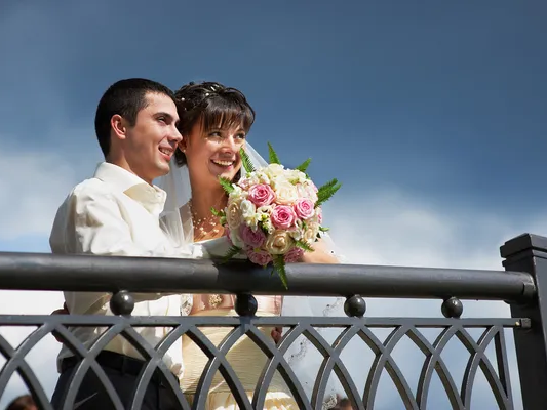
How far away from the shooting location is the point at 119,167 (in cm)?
343

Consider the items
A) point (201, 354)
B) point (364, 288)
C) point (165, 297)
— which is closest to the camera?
point (364, 288)

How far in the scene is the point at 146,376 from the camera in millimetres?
2283

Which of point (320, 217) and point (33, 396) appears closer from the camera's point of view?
point (33, 396)

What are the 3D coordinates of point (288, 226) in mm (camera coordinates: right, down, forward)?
(45, 62, 2594)

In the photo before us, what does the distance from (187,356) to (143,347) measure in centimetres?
173

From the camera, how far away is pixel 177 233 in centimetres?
429

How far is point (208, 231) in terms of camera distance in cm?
445

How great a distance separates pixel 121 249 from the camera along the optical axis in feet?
9.05

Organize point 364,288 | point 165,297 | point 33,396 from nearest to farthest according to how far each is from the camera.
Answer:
point 33,396, point 364,288, point 165,297

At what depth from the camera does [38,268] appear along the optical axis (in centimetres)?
220

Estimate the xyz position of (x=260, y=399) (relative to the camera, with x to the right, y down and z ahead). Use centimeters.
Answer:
(-4, 53, 240)

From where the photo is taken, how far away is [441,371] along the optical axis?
2.72m

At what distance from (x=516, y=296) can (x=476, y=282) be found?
19 centimetres

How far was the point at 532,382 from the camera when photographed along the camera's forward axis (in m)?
2.90

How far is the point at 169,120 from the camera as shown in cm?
373

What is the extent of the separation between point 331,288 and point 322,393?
309mm

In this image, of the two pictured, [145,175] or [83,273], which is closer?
[83,273]

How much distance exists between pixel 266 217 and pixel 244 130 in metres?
2.04

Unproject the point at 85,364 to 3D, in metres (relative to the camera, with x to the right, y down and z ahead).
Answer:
(-0.47, 0.40, 2.21)

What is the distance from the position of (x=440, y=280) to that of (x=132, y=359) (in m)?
1.07

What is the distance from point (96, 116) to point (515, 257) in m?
1.84
